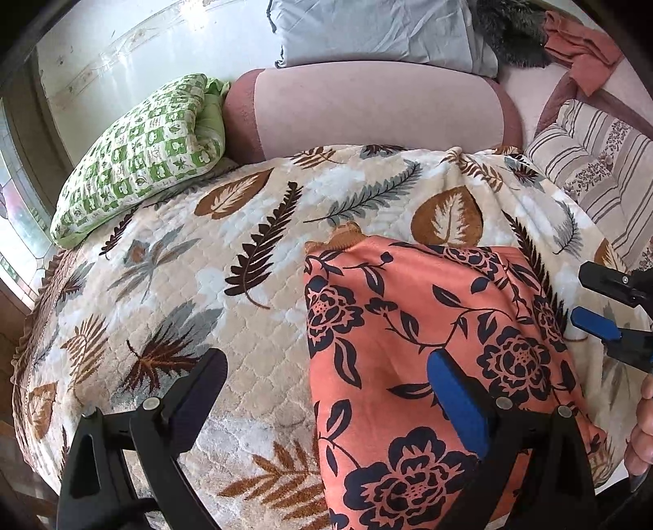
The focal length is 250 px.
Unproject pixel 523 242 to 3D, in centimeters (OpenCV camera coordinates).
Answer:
(29.0, -5.6, 27.9)

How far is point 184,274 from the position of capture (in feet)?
0.979

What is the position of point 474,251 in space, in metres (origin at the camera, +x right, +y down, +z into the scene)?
(0.150, -0.029, 0.219)

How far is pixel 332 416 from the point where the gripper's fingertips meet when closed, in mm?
52

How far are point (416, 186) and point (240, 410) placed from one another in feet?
1.281

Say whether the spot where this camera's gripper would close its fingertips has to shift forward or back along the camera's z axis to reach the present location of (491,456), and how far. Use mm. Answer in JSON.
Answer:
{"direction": "back", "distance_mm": 87}

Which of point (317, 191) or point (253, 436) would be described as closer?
point (253, 436)

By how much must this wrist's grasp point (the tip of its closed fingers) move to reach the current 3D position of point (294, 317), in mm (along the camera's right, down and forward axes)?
(-31, 2, 117)

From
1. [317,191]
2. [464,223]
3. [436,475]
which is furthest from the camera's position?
[317,191]

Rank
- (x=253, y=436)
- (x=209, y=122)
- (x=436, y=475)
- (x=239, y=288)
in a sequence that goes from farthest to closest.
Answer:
(x=209, y=122) → (x=239, y=288) → (x=253, y=436) → (x=436, y=475)

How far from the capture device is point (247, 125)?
0.463 metres

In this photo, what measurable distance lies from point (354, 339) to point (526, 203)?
0.406 meters

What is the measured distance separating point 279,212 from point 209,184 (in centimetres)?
20.5

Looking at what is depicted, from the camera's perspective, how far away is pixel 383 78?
421 mm

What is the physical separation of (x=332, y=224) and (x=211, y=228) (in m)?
0.187

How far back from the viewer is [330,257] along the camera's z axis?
224 millimetres

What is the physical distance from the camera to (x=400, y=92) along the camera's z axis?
16.83 inches

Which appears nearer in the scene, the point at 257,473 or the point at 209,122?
the point at 257,473

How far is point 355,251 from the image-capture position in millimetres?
231

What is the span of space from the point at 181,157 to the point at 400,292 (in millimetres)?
446

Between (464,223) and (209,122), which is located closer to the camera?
(464,223)

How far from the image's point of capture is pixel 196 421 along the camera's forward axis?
7.3cm

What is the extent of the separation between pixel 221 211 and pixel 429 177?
35.5 cm

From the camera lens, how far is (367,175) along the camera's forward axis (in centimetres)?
40.1

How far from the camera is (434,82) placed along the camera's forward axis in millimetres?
415

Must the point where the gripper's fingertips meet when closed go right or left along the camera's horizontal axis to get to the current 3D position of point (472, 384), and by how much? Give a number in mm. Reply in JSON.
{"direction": "right", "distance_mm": 55}

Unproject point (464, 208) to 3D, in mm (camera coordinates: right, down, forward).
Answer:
(212, -110, 331)
